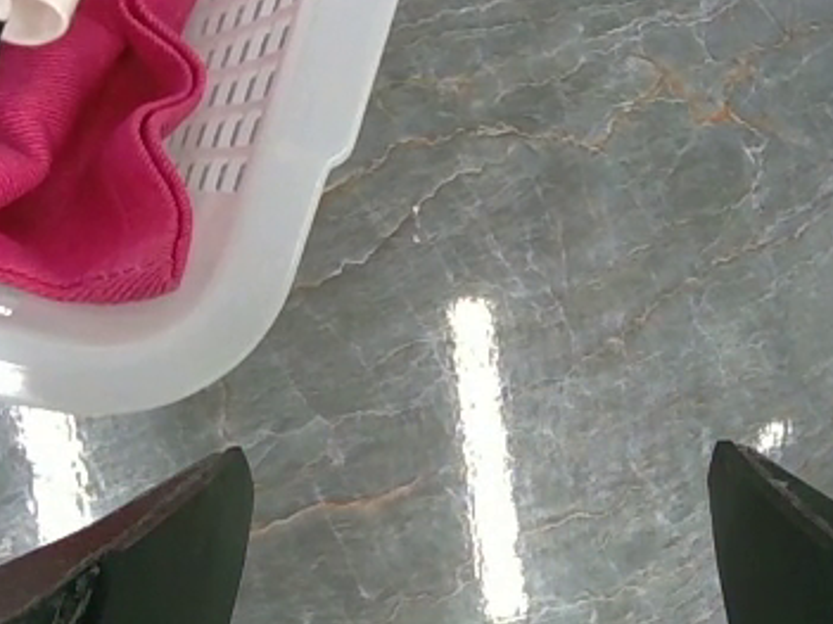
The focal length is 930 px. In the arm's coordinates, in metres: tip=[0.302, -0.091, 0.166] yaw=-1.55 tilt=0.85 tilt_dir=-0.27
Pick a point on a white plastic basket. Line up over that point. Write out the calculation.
White plastic basket: pixel (297, 3)
Where the gripper would land: (333, 379)
Error right in the image ≈ -0.021 m
Error up in the image ≈ 0.088 m
Image right, in the arm's axes = (cos(yaw), sin(yaw)) = (cos(-1.55), sin(-1.55)) = (0.021, -1.000)
Image up, in the arm's axes = (-sin(yaw), cos(yaw)) = (1.000, 0.021)
Move = error right × image right + error up × image up = -0.021 × (0.021, -1.000) + 0.088 × (1.000, 0.021) = (0.088, 0.023) m
Goal = tip + move = (0.302, -0.091) + (0.088, 0.023) = (0.390, -0.068) m
Distance to move = √(0.088² + 0.023²) = 0.091 m
Lined up before the move (within 0.02 m)? 0.091 ≥ 0.02, so no
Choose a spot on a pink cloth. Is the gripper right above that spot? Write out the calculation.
Pink cloth: pixel (43, 188)
Where the gripper would land: (333, 379)
Error right in the image ≈ -0.078 m
Error up in the image ≈ 0.055 m
Image right, in the arm's axes = (cos(yaw), sin(yaw)) = (cos(-1.55), sin(-1.55)) = (0.021, -1.000)
Image up, in the arm's axes = (-sin(yaw), cos(yaw)) = (1.000, 0.021)
Move = error right × image right + error up × image up = -0.078 × (0.021, -1.000) + 0.055 × (1.000, 0.021) = (0.053, 0.079) m
Goal = tip + move = (0.302, -0.091) + (0.053, 0.079) = (0.355, -0.012) m
Distance to move = √(0.053² + 0.079²) = 0.095 m
Lined up (within 0.02 m)? 0.095 ≥ 0.02, so no
